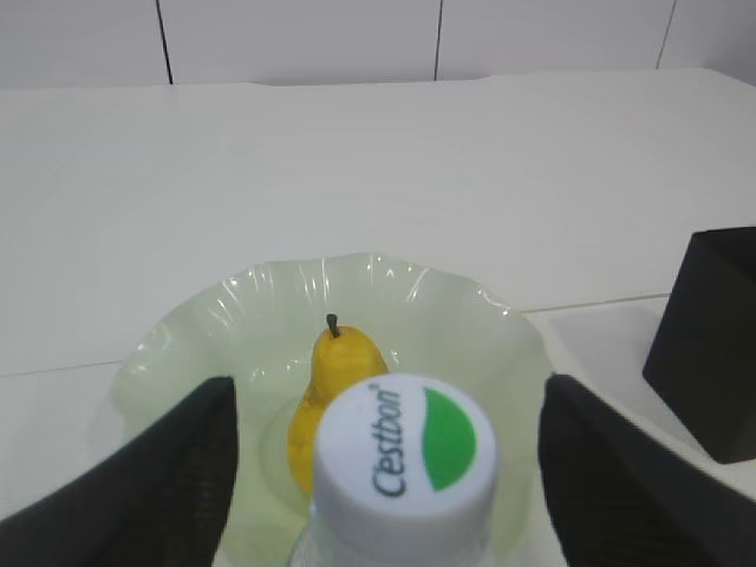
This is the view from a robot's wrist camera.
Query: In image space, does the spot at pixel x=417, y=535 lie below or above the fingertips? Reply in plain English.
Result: In the photo, the spot at pixel x=417, y=535 is below the fingertips.
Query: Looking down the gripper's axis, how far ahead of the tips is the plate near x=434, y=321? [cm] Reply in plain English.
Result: Ignoring sideways offset, the plate near x=434, y=321 is ahead of the fingertips along the gripper's pointing direction by 21.9 centimeters.
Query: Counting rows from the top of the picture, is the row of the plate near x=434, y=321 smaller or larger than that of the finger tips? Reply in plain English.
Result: The row number is smaller for the plate near x=434, y=321.
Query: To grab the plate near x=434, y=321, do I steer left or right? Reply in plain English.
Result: Aligning the TCP with the plate near x=434, y=321 requires a shift to the right.
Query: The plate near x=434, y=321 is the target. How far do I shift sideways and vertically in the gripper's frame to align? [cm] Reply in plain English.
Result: In the gripper's own frame, pointing the fingers straight at the plate near x=434, y=321 calls for a shift of 3.0 centimeters to the right and 8.9 centimeters down.
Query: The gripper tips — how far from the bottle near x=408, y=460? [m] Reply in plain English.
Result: The gap between the jaw tips and the bottle near x=408, y=460 is about 0.029 meters.
